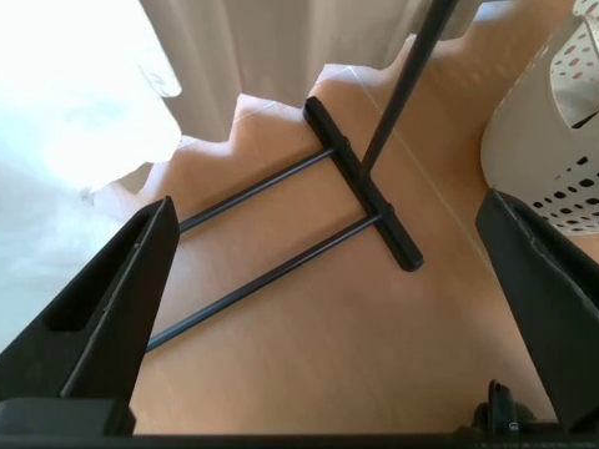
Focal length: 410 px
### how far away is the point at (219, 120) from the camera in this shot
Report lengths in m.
0.713 metres, roughly.

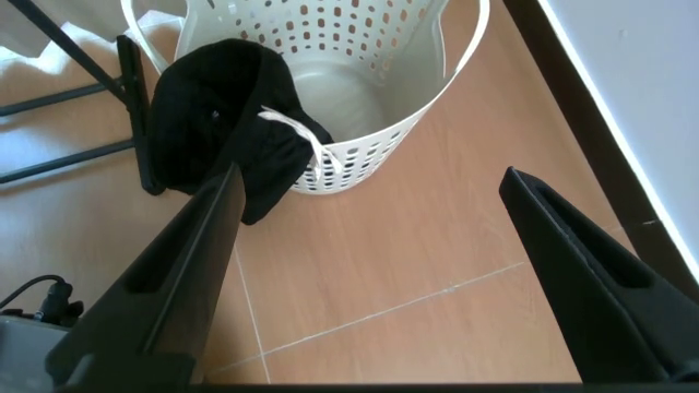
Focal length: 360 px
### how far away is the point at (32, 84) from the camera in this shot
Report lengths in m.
0.815 metres, roughly.

